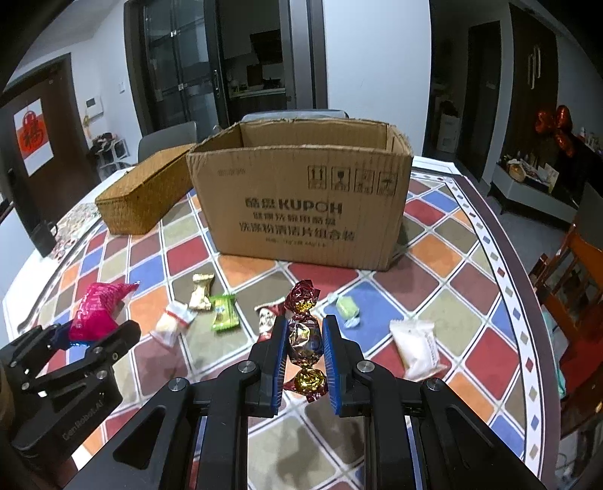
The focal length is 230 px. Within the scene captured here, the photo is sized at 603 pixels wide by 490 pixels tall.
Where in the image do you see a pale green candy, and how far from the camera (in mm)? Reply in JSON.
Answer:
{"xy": [346, 307], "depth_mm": 234}

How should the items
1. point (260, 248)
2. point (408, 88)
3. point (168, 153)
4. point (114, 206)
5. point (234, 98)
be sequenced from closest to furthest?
point (260, 248), point (114, 206), point (168, 153), point (408, 88), point (234, 98)

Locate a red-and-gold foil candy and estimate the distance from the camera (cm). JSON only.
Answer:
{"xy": [303, 334], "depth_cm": 10.7}

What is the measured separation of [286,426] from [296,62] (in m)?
1.693

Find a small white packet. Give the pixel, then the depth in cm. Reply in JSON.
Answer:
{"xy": [173, 325], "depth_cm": 22.4}

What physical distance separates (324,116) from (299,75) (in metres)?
0.930

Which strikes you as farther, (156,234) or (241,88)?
(241,88)

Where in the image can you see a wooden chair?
[561,316]

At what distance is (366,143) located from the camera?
0.293 metres

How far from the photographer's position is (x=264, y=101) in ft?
9.110

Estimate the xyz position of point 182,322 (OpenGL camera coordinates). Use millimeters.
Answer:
(-138, -72, -231)

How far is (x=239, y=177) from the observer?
216 millimetres

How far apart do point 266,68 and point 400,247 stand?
3.819 meters

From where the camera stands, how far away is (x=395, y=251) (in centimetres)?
30.1

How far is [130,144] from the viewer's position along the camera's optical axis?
1.493m

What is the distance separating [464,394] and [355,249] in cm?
19.8

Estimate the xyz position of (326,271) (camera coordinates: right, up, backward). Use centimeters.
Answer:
(2.6, -1.4, -28.4)

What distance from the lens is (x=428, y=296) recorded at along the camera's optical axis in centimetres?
24.5

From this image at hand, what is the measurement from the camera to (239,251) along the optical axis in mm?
300

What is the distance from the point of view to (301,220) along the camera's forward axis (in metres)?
0.242

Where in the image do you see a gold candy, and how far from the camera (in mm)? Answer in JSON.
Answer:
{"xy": [200, 291], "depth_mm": 258}

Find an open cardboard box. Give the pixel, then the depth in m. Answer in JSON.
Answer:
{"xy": [301, 204], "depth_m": 0.227}

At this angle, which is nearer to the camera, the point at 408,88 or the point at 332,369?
the point at 332,369
